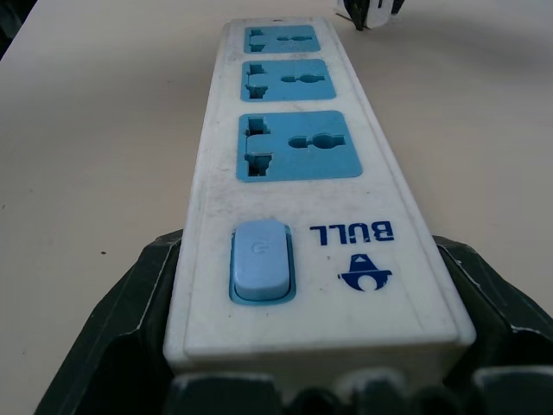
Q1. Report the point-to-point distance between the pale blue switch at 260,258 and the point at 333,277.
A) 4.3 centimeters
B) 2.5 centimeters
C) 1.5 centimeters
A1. C

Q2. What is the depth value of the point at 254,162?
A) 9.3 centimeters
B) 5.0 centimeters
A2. A

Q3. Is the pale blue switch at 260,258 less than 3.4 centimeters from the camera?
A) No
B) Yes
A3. A

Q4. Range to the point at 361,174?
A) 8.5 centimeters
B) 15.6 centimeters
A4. A

